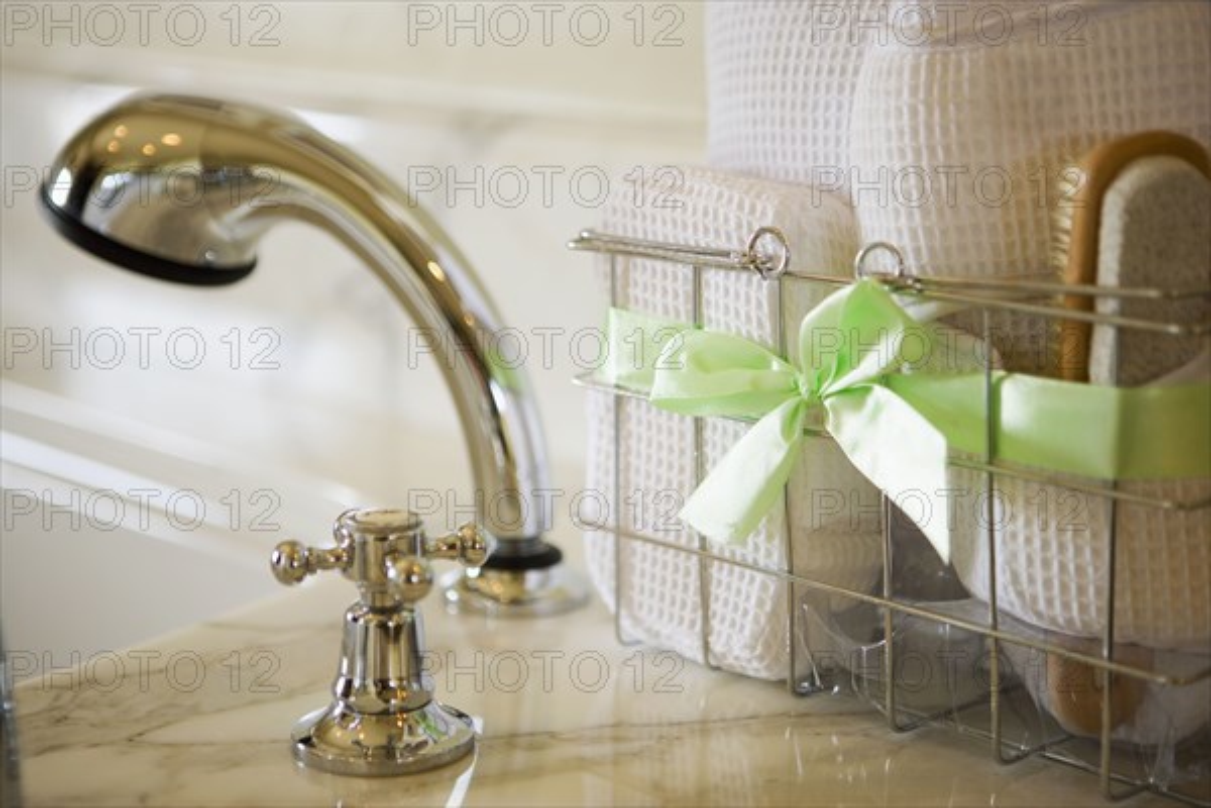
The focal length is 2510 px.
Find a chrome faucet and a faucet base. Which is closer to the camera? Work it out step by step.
Chrome faucet: at (297, 172), depth ≈ 87.2 cm
Faucet base: at (382, 740), depth ≈ 76.7 cm
Compare the depths: 76.7 < 87.2
Closer to the camera: faucet base
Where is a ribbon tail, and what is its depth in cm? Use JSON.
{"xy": [897, 455], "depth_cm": 71.7}
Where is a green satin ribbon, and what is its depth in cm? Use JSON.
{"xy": [895, 409], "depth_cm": 71.9}
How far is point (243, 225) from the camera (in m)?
0.874
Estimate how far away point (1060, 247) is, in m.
0.705
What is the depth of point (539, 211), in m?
1.128
